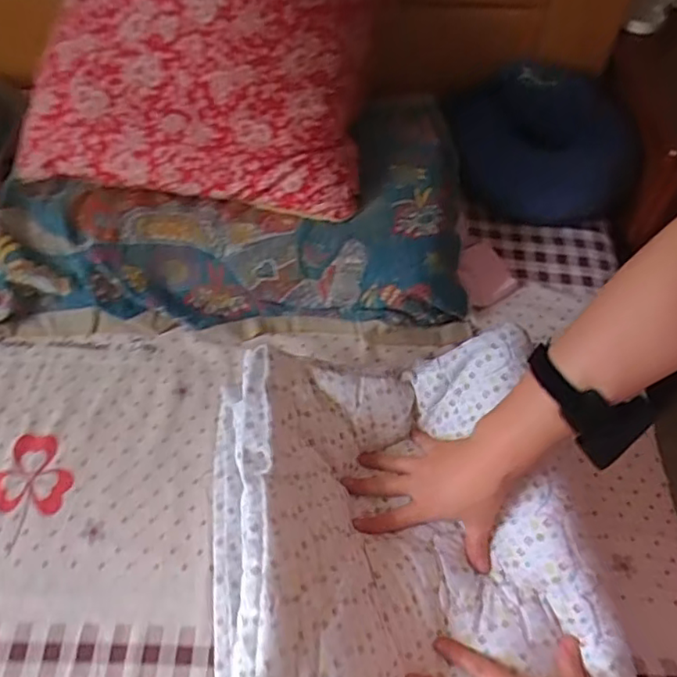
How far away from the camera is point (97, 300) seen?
79.9 centimetres

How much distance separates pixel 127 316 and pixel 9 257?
6.32 inches

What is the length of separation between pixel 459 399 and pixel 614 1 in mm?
692

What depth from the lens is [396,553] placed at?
60.1cm

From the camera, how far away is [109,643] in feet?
1.95

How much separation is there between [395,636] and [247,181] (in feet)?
1.85

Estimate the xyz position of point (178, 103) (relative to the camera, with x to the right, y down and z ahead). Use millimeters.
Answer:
(-208, -305, 799)

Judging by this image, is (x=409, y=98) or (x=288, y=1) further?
(x=409, y=98)

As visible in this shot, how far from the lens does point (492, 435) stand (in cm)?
54.8

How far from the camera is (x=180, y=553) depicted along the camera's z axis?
2.129 ft

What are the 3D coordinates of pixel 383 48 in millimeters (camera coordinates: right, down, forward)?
(63, -404, 857)

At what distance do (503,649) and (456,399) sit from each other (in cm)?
24.3

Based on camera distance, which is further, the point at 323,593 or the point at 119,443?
the point at 119,443

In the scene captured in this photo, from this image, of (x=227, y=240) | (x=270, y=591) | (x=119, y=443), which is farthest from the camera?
(x=227, y=240)

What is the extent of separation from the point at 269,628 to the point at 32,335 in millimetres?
533

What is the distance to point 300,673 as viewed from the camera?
1.610ft

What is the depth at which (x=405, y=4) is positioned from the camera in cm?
84.4

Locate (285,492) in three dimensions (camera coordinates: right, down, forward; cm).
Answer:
(-5.0, 14.7, 58.6)

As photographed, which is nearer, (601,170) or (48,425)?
(48,425)

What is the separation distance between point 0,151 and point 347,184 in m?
0.61

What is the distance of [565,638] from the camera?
55.9 cm

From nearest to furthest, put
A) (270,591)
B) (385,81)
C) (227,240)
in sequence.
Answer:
1. (270,591)
2. (227,240)
3. (385,81)

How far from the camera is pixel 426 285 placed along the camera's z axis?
2.567 ft
